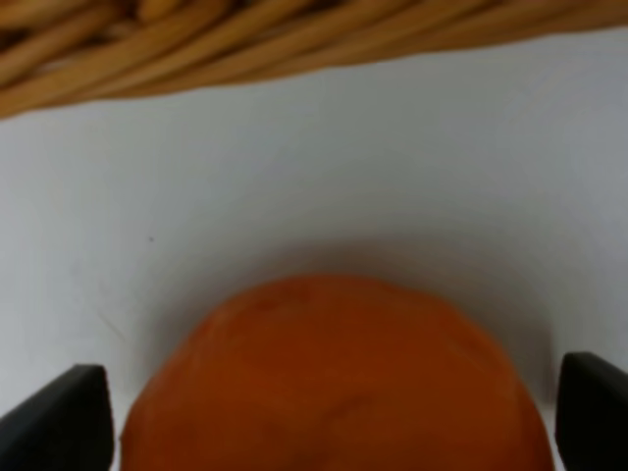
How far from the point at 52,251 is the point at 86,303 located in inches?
0.56

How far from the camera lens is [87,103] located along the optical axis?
0.13 meters

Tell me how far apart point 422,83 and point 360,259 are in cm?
4.1

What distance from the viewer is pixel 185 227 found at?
13.5 centimetres

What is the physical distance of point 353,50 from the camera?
0.402ft

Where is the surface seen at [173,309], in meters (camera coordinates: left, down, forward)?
(0.032, 0.016, 0.137)

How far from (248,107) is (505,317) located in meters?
0.07

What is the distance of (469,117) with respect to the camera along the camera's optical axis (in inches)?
5.11

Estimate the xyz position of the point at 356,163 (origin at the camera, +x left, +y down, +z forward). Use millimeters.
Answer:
(-10, -17, 132)

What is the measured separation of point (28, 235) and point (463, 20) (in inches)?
4.16

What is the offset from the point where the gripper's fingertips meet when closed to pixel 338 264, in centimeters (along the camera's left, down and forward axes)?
(-0.1, -2.5, 1.5)

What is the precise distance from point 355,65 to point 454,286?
0.05 m

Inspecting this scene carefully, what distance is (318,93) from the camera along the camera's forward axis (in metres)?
0.13

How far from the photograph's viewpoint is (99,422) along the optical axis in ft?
0.37

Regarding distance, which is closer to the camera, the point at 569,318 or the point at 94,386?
the point at 94,386

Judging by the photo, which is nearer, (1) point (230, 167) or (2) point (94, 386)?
(2) point (94, 386)

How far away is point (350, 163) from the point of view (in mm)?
132

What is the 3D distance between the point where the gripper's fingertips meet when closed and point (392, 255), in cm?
3.3

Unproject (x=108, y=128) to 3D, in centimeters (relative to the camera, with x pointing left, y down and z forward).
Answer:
(4.6, -2.5, 13.3)

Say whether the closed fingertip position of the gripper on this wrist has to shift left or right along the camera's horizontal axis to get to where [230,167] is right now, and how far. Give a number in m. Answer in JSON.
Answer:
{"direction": "left", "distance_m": 0.023}

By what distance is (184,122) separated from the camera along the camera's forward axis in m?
0.13

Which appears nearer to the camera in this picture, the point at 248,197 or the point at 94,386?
the point at 94,386

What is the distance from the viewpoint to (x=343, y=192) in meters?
0.13
